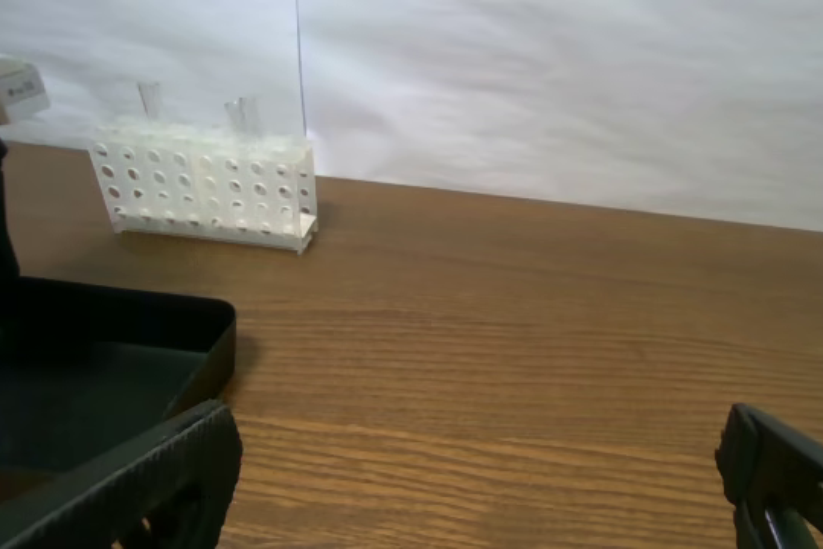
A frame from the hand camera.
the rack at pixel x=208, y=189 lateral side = left
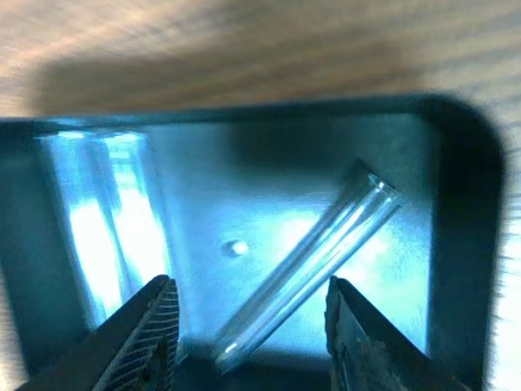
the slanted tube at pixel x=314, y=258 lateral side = right
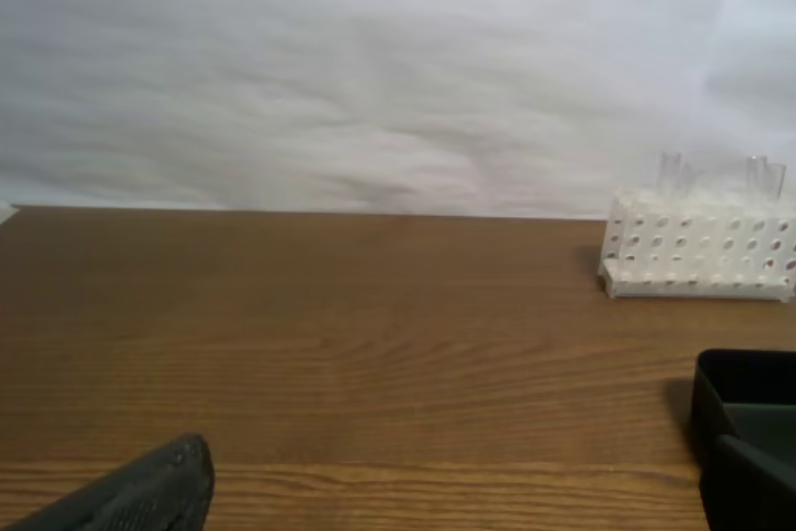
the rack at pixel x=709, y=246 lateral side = right
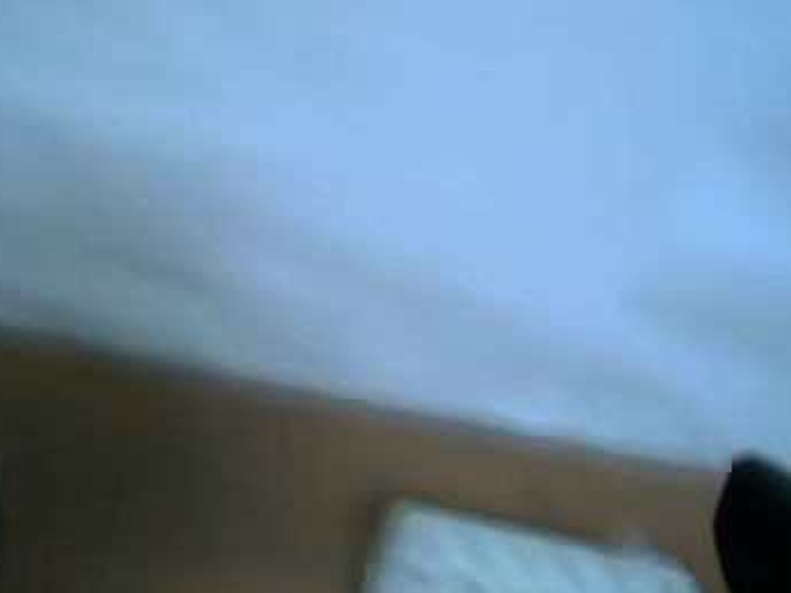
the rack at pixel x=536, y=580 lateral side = right
